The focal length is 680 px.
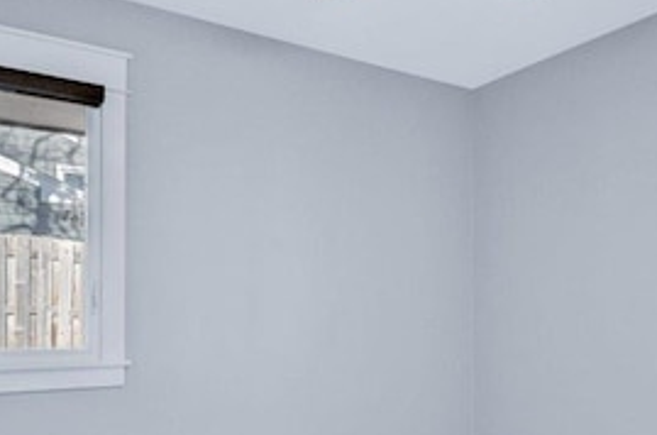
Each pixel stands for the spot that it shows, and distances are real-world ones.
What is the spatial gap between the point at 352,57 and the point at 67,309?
188 centimetres

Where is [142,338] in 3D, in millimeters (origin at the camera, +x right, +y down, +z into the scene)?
(-792, 545, 3052)

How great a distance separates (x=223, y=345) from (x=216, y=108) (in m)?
1.11

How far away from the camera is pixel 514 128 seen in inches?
149

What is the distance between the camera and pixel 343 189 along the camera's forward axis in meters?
3.63

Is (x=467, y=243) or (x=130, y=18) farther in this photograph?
(x=467, y=243)

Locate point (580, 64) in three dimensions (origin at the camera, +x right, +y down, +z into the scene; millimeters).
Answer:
(1274, -755, 3364)

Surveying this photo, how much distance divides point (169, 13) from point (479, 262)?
2084 millimetres

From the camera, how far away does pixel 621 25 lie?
123 inches

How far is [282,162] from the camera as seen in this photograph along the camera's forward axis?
3471 mm

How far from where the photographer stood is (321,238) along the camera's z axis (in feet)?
11.6

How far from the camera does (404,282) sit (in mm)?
3766

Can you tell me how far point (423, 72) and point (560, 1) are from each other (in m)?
1.07

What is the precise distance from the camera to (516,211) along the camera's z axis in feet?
12.1

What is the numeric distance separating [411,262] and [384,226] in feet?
0.88

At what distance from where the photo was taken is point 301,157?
11.6 feet

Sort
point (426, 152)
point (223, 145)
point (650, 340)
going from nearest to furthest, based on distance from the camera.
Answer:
point (650, 340) → point (223, 145) → point (426, 152)

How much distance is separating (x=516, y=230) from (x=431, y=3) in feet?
4.37

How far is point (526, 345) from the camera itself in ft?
11.6

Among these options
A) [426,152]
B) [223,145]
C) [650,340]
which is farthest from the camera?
[426,152]

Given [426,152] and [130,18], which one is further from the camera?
[426,152]

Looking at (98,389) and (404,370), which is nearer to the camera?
(98,389)

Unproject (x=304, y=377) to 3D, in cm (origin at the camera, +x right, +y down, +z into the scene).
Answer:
(-11, 82, 341)
